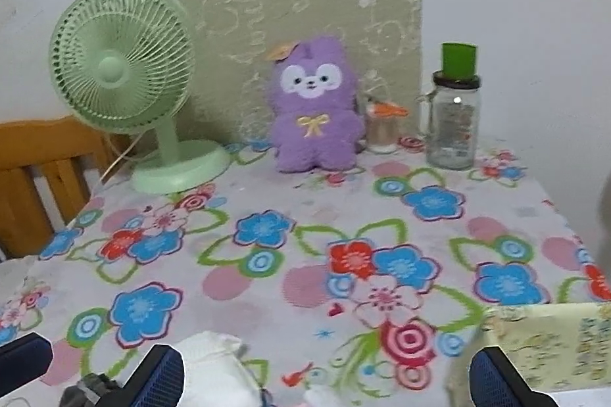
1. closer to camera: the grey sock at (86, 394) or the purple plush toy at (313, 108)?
The grey sock.
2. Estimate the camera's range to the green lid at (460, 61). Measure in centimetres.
50.1 cm.
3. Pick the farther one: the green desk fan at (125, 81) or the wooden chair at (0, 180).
The wooden chair.
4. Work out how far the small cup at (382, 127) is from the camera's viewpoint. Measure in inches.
24.3 in.
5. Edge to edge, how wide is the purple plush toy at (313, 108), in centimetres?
12.7 cm.
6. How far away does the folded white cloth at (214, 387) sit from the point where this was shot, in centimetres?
27.1 cm.
